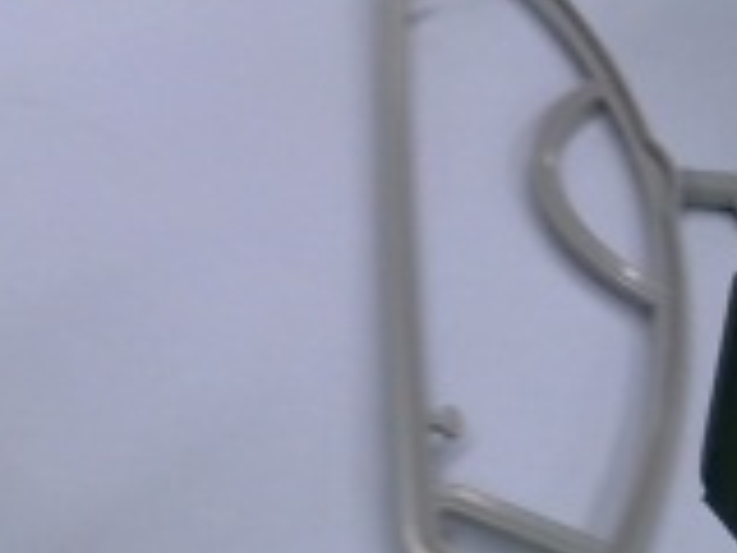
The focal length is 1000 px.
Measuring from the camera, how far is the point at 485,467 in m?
0.30

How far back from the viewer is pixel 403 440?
0.29m

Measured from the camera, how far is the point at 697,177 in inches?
15.04

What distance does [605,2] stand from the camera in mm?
473

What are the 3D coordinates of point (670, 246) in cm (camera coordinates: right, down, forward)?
(9.9, -1.0, 36.1)

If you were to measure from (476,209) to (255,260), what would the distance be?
0.276ft

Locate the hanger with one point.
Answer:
(555, 320)

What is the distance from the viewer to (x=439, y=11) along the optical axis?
1.510ft

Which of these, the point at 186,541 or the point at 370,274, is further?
the point at 370,274

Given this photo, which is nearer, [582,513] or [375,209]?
[582,513]

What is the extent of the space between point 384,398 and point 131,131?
15.4 centimetres

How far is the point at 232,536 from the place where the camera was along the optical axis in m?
0.28

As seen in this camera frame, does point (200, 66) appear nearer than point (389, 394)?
No

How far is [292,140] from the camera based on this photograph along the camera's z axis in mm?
391

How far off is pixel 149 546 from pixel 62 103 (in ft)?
0.66

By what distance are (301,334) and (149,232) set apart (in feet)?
0.23

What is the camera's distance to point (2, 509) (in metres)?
0.27

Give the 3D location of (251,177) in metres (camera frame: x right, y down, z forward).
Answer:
(-0.045, -0.037, 0.374)
